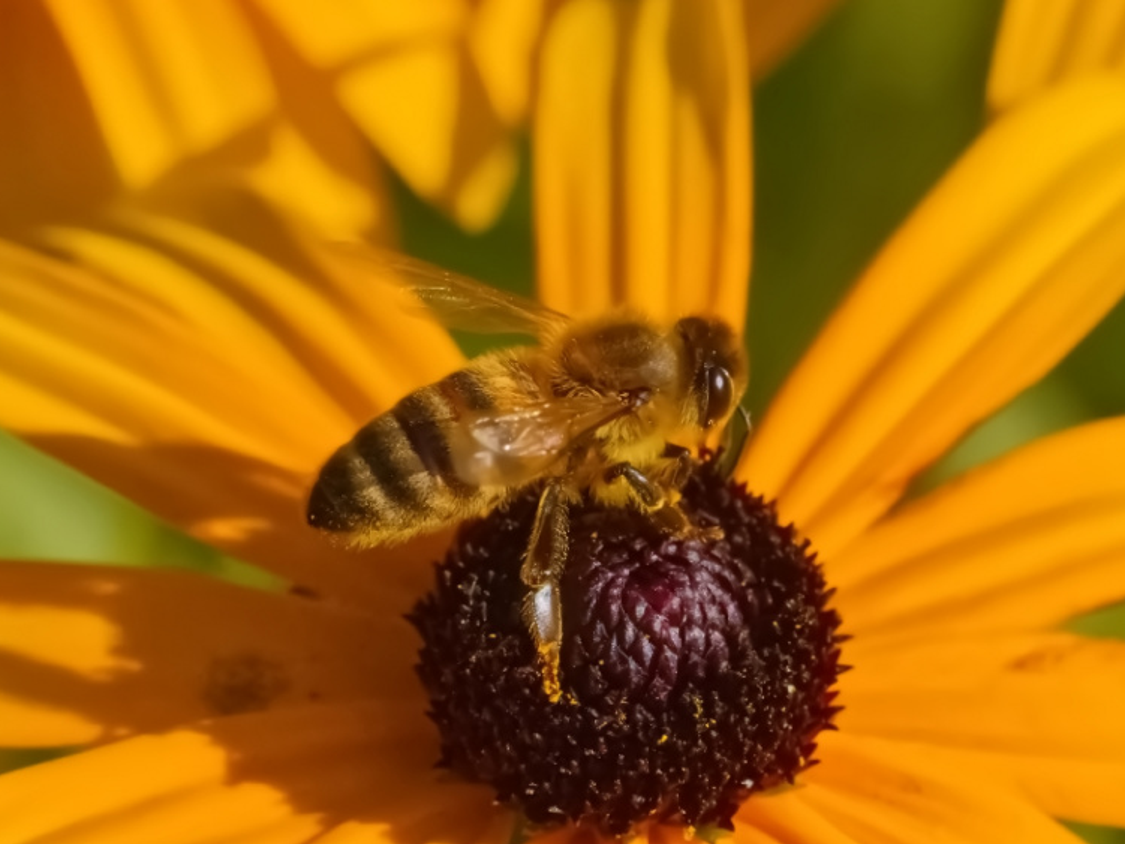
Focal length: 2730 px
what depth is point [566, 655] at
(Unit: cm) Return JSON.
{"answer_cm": 8.0}
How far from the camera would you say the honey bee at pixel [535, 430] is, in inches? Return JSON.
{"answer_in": 3.1}
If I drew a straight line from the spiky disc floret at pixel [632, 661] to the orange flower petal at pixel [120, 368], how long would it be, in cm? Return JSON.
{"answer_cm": 2.0}
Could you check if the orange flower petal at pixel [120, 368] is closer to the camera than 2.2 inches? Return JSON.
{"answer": false}
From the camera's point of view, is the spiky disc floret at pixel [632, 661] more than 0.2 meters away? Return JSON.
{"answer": false}
